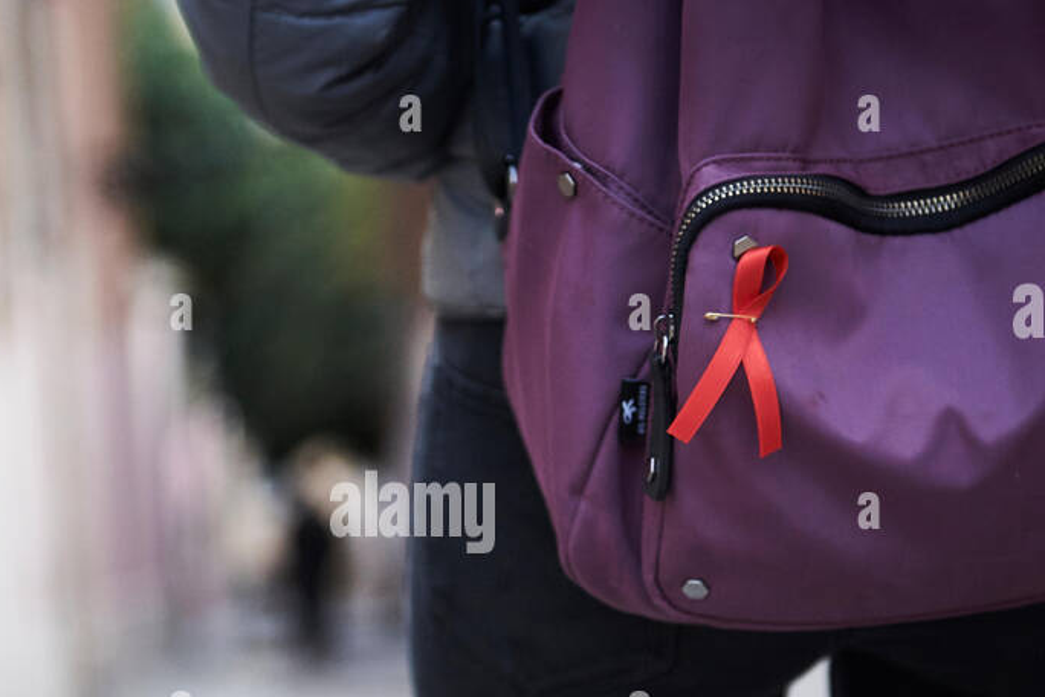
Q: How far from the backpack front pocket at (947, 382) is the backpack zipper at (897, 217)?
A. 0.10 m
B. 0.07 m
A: B. 0.07 m
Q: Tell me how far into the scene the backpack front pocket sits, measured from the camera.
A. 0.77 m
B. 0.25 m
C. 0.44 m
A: A. 0.77 m
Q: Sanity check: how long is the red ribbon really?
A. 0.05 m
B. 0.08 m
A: B. 0.08 m
